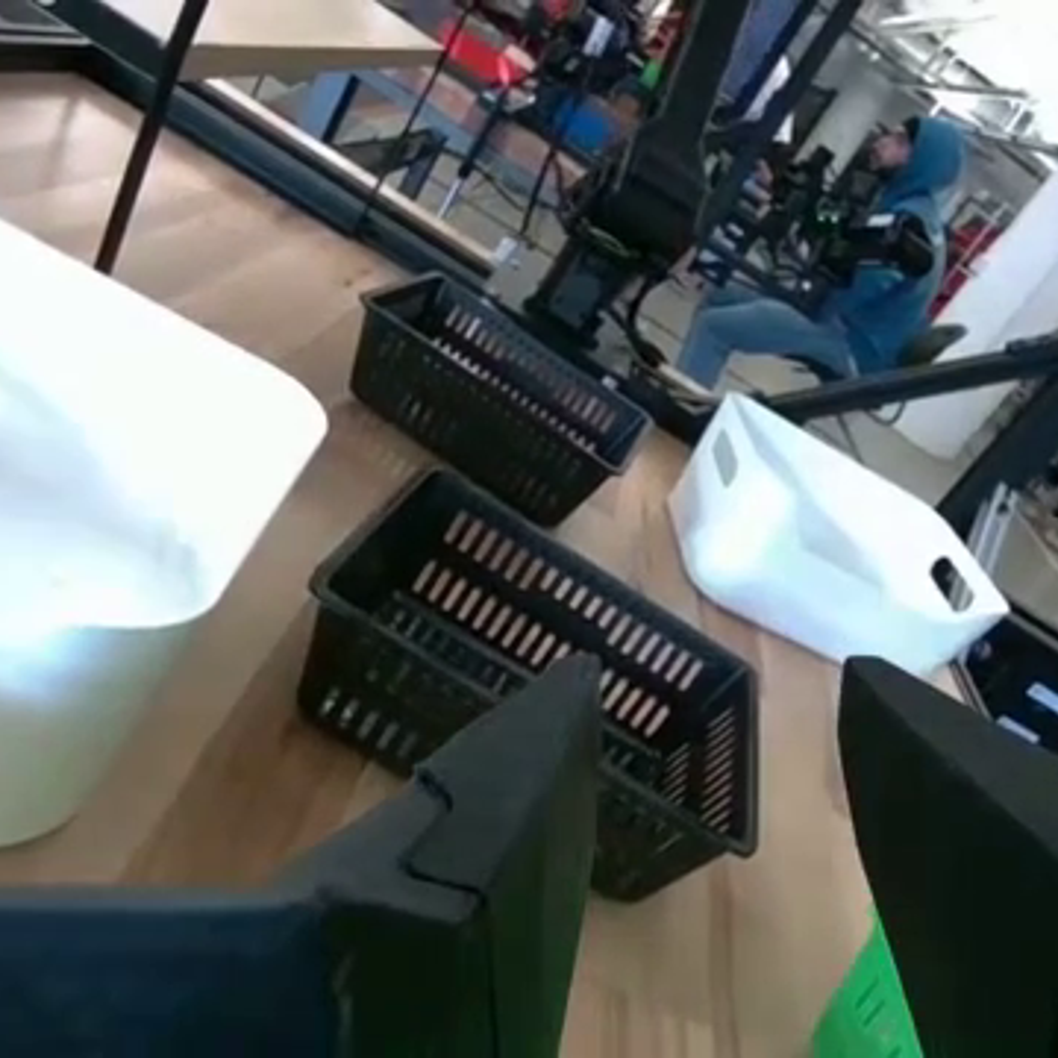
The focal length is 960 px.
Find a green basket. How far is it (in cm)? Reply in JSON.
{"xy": [856, 1012], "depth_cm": 29.9}
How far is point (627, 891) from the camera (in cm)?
31.8
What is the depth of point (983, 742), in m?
0.082
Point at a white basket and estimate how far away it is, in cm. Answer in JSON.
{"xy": [797, 562], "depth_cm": 54.8}
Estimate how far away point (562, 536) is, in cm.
53.2
